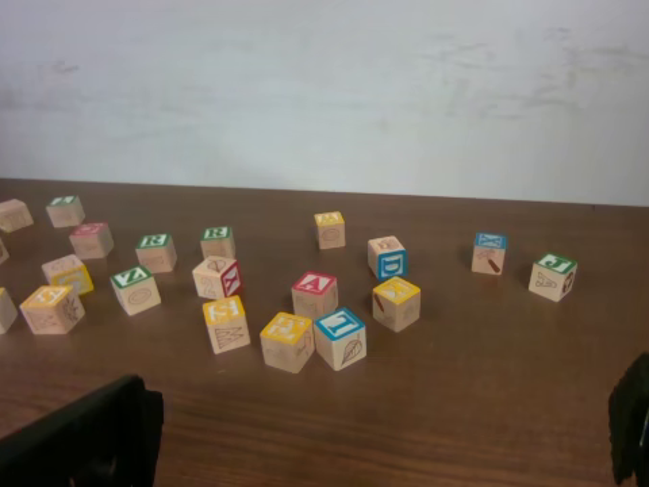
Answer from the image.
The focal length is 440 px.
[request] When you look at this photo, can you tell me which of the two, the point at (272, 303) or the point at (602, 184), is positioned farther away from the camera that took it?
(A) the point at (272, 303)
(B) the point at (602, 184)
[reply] B
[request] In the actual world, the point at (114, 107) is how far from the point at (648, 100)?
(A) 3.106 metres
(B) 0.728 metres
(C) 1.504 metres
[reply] B
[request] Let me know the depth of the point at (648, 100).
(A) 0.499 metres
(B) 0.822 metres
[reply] A
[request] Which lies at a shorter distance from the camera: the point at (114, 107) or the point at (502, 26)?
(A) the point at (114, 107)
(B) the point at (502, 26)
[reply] B
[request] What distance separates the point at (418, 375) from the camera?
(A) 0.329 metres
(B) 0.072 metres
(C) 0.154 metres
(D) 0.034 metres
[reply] A
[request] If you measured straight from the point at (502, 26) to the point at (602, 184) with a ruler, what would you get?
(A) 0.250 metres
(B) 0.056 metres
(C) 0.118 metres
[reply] A
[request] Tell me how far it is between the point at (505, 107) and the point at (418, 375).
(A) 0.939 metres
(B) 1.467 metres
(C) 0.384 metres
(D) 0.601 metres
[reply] C
